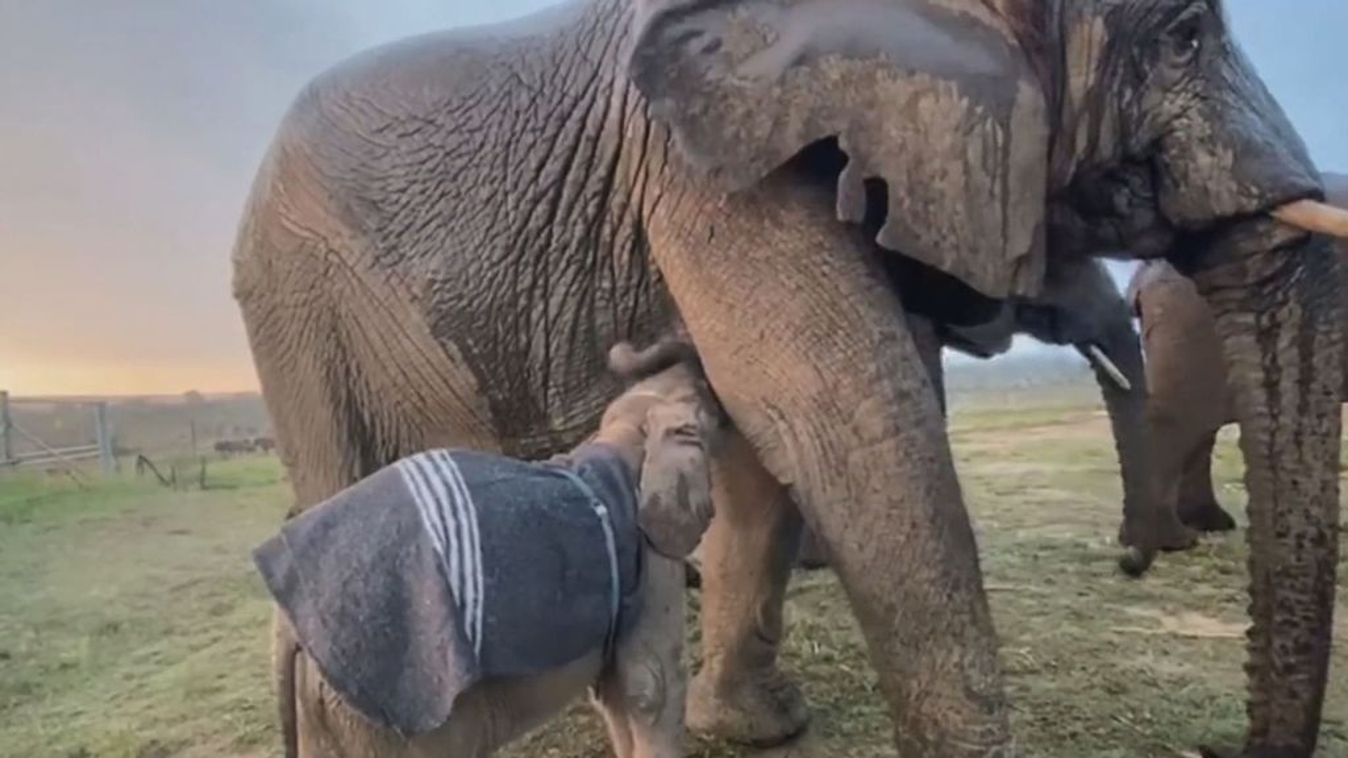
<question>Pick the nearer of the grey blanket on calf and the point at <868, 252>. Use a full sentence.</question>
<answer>In this photo, of the grey blanket on calf and the point at <868, 252>, the one closer to the camera is the grey blanket on calf.</answer>
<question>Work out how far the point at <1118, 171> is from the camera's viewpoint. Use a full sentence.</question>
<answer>The point at <1118, 171> has a depth from the camera of 18.9 ft.</answer>
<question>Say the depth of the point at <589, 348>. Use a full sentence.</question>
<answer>From the lens, the point at <589, 348> is about 20.1 ft away.</answer>
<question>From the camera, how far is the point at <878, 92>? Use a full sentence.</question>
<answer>In this image, the depth of the point at <878, 92> is roughly 18.0 ft.</answer>
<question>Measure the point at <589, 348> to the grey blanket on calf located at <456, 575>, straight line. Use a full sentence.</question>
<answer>Going straight from the point at <589, 348> to the grey blanket on calf located at <456, 575> covers 5.2 ft.</answer>
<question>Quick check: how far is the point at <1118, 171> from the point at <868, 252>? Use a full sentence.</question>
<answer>The actual distance between the point at <1118, 171> and the point at <868, 252> is close to 2.5 ft.</answer>
